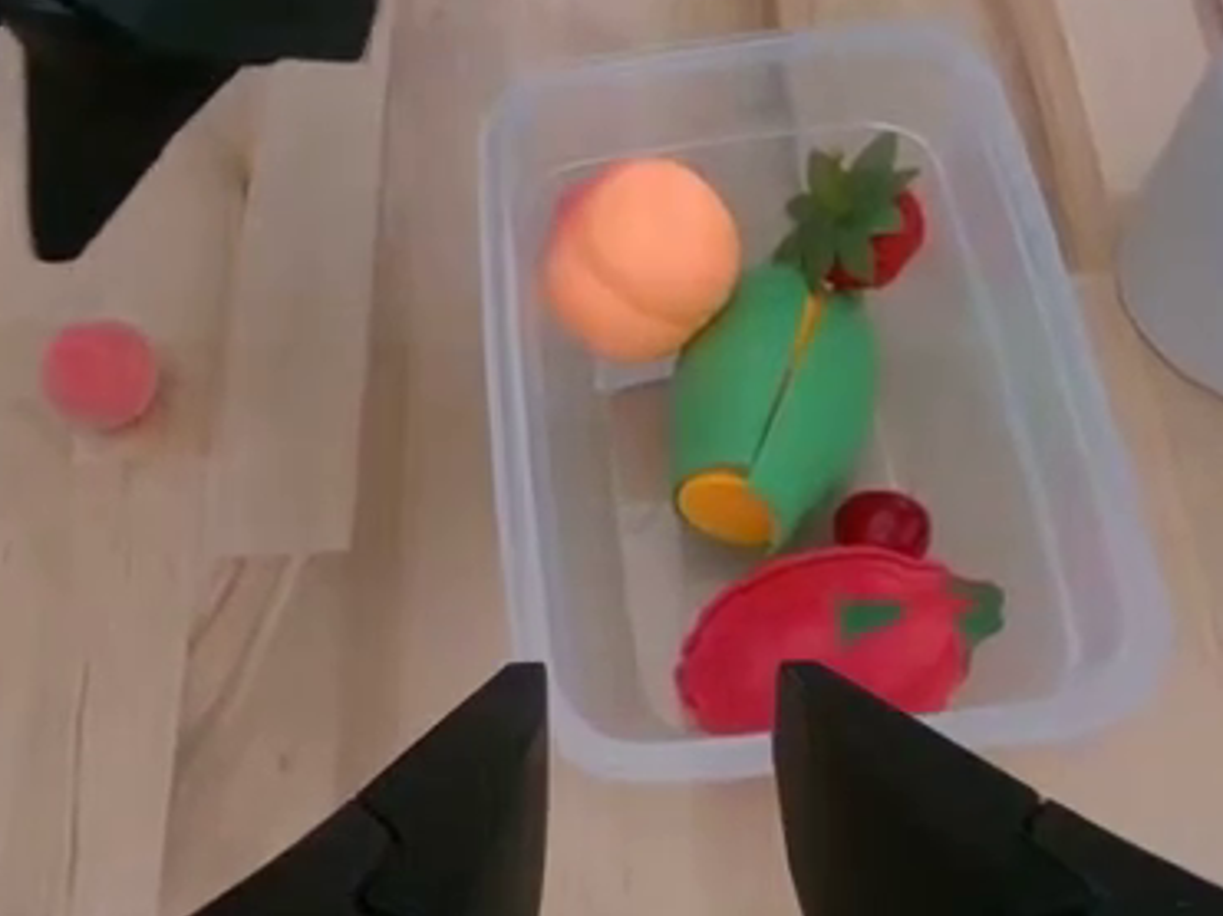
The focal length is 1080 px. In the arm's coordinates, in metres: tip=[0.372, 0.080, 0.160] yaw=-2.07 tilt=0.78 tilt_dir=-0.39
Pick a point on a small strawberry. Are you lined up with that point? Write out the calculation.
Small strawberry: pixel (858, 215)
Going straight down, the gripper lands at: (696, 873)
Error right in the picture ≈ 0.046 m
Error up in the picture ≈ 0.152 m
Picture right, in the arm's axes = (cos(yaw), sin(yaw)) = (cos(-2.07), sin(-2.07)) = (-0.479, -0.878)
Picture up, in the arm's axes = (-sin(yaw), cos(yaw)) = (0.878, -0.479)
Move = error right × picture right + error up × picture up = 0.046 × (-0.479, -0.878) + 0.152 × (0.878, -0.479) = (0.111, -0.113) m
Goal = tip + move = (0.372, 0.080) + (0.111, -0.113) = (0.483, -0.033) m
Distance to move = √(0.111² + (-0.113)²) = 0.158 m
Lined up (within 0.02 m)? 0.158 ≥ 0.02, so no
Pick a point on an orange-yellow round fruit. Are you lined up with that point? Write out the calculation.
Orange-yellow round fruit: pixel (637, 278)
Going straight down, the gripper lands at: (696, 873)
Error right in the picture ≈ -0.009 m
Error up in the picture ≈ 0.129 m
Picture right, in the arm's axes = (cos(yaw), sin(yaw)) = (cos(-2.07), sin(-2.07)) = (-0.479, -0.878)
Picture up, in the arm's axes = (-sin(yaw), cos(yaw)) = (0.878, -0.479)
Move = error right × picture right + error up × picture up = -0.009 × (-0.479, -0.878) + 0.129 × (0.878, -0.479) = (0.118, -0.054) m
Goal = tip + move = (0.372, 0.080) + (0.118, -0.054) = (0.490, 0.026) m
Distance to move = √(0.118² + (-0.054)²) = 0.130 m
Lined up (within 0.02 m)? 0.130 ≥ 0.02, so no
